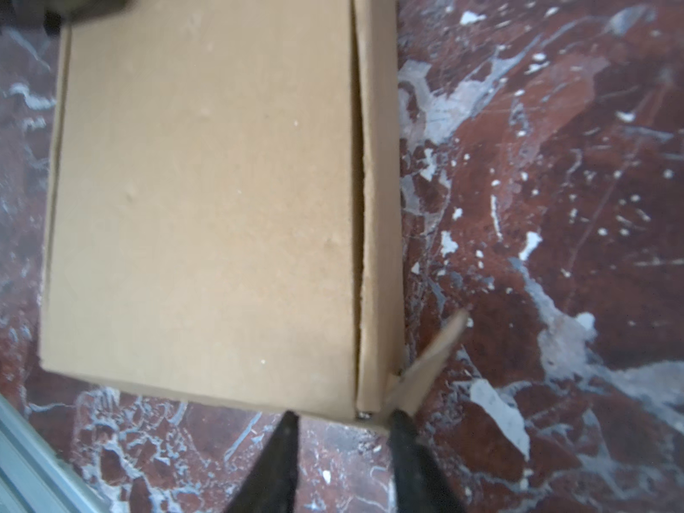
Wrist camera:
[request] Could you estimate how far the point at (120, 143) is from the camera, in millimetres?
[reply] It's roughly 127 millimetres from the lens.
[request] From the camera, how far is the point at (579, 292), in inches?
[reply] I'd say 3.9 inches.
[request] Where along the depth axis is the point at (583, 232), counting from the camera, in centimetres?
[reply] Close to 10.1 centimetres.
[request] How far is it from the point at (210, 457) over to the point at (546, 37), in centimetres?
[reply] Straight line: 23.4 centimetres.
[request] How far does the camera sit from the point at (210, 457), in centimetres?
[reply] Looks like 15.4 centimetres.
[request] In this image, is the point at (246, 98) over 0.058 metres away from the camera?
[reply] yes
